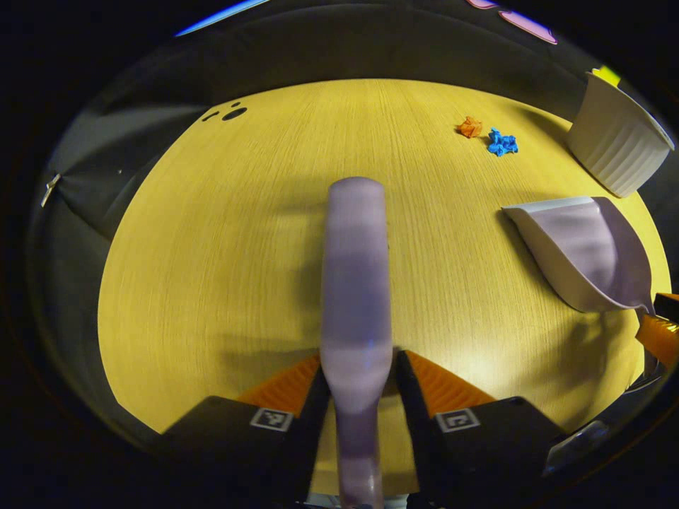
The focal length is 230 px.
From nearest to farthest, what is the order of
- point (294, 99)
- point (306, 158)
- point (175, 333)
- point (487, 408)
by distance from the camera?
point (487, 408), point (175, 333), point (306, 158), point (294, 99)

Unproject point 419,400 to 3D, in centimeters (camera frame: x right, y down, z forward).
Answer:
(3.4, 7.4, 7.7)

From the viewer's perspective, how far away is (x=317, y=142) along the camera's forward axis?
0.852ft

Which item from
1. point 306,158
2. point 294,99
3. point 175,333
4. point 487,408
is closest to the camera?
point 487,408

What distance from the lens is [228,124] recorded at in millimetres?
332

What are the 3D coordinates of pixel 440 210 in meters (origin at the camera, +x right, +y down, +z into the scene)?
(0.096, -0.049, 0.196)

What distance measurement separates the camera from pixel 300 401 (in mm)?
81

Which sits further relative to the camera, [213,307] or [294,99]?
[294,99]

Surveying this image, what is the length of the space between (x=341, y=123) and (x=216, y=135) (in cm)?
24.1

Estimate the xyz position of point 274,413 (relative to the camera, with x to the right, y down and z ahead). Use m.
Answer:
(-0.028, 0.071, 0.066)

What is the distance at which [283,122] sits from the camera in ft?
0.987

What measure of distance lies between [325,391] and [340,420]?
2.1cm

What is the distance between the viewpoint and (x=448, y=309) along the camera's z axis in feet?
0.521

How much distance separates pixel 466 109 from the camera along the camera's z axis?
0.281 meters

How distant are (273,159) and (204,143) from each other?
0.205 metres

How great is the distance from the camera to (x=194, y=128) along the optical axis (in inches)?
14.44

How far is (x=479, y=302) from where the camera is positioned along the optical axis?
0.513ft

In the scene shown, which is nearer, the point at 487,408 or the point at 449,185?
the point at 487,408

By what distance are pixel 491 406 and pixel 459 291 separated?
121 millimetres

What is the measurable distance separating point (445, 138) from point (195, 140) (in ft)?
1.484

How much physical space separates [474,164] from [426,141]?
0.070 m

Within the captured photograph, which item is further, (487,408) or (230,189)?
(230,189)

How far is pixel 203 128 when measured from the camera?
0.354 m
